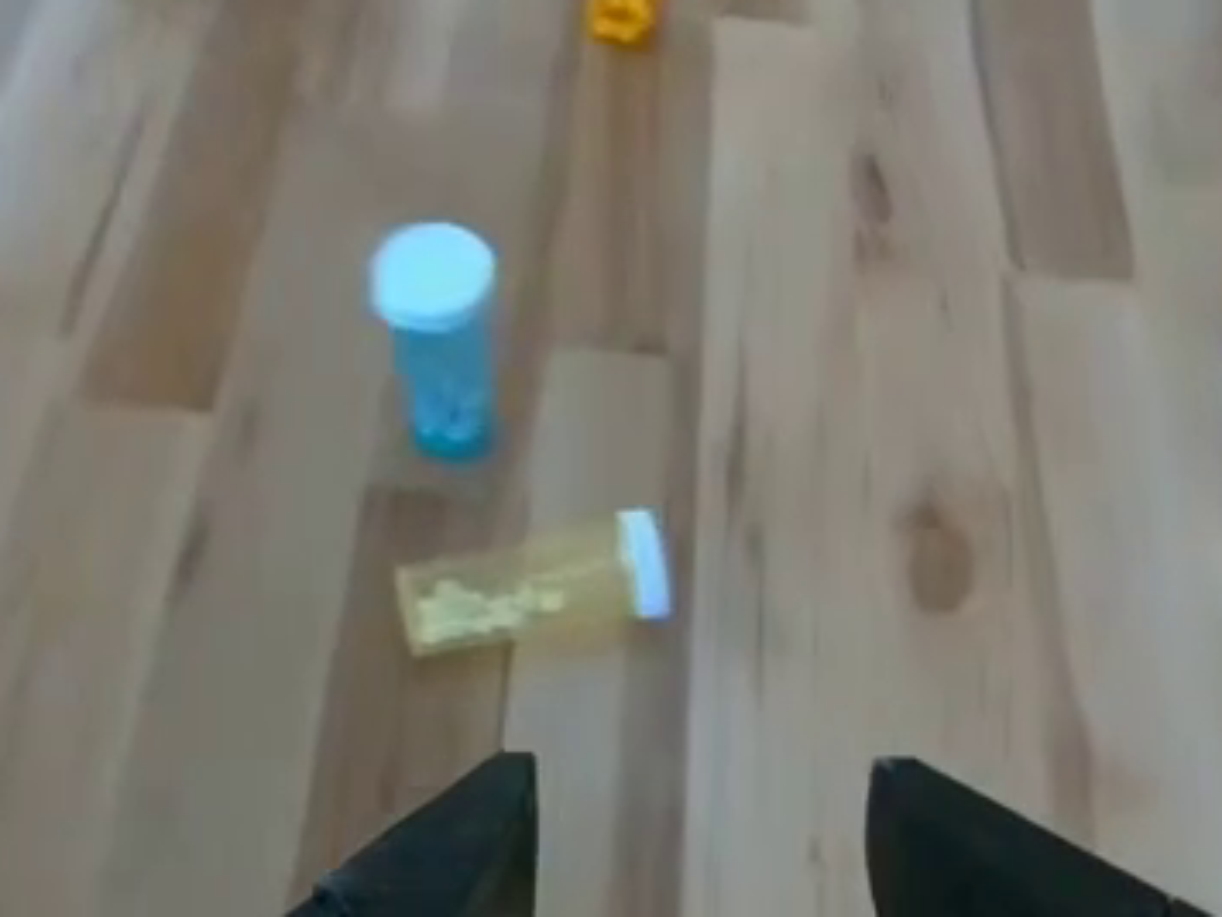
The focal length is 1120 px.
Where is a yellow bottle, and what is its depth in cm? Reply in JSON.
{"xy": [581, 578], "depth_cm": 27.9}
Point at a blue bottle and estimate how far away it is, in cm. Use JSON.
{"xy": [434, 266], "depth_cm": 25.2}
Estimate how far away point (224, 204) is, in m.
0.336
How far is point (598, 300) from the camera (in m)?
0.328
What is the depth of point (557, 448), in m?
0.306
